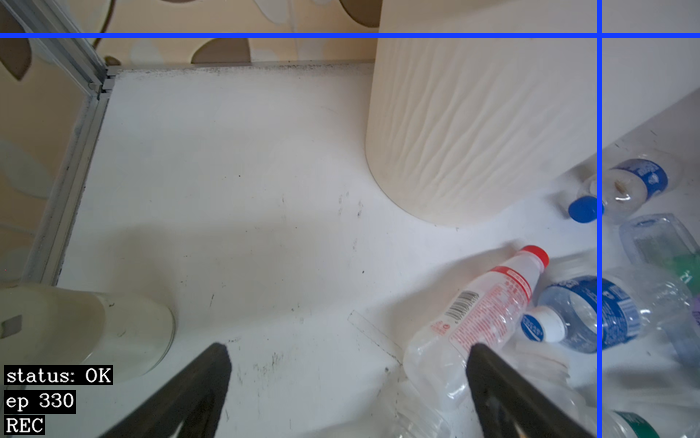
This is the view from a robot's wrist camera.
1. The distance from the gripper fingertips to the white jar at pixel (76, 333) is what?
The gap is 17.3 cm.
